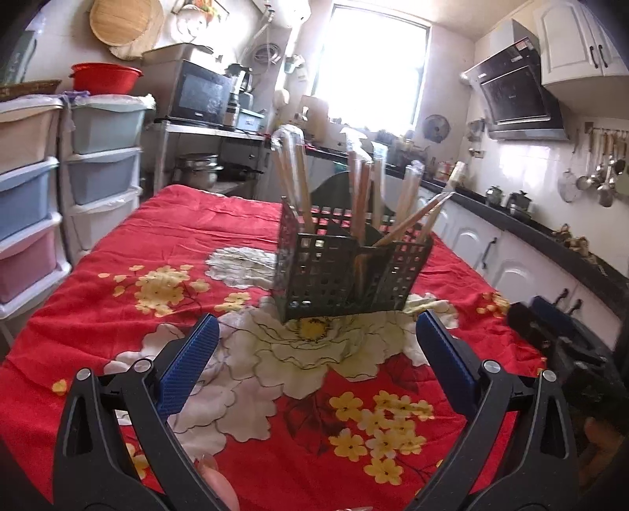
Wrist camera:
the spot at <414, 415> camera depth:
163 mm
true distance the spot at <414, 415> to the spot at <405, 102>:
2663 mm
the spot at <405, 102> z distance from camera:
2036 mm
the spot at <306, 120>/the spot at <382, 356> farther from lens:
the spot at <306, 120>
spatial distance the spot at <382, 356> to the spot at <288, 183>:
206 mm
the spot at <459, 238> vs the spot at <288, 183> depth delta:
720 mm
camera-to-spot at <212, 368> distance:
171 mm
